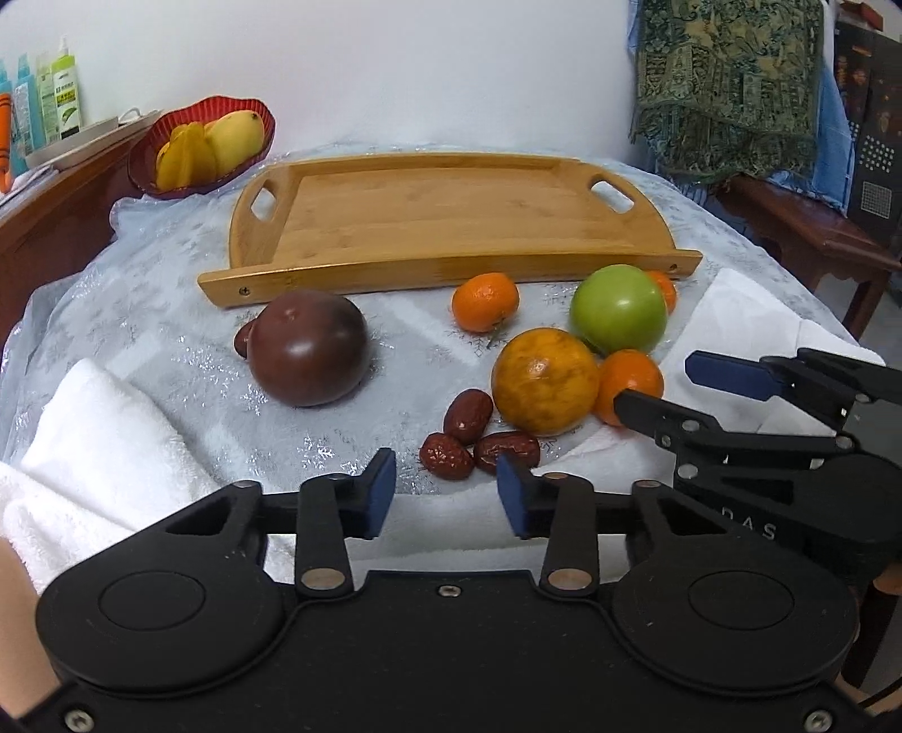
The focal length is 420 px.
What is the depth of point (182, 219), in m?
0.382
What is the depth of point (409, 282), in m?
0.275
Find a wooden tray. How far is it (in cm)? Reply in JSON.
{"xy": [399, 220], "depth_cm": 34.5}
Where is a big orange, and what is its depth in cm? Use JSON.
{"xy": [546, 372], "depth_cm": 18.7}
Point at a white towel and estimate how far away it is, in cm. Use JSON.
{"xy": [105, 467], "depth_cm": 14.1}
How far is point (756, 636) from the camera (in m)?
0.037
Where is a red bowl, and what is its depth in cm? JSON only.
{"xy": [142, 159], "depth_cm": 42.2}
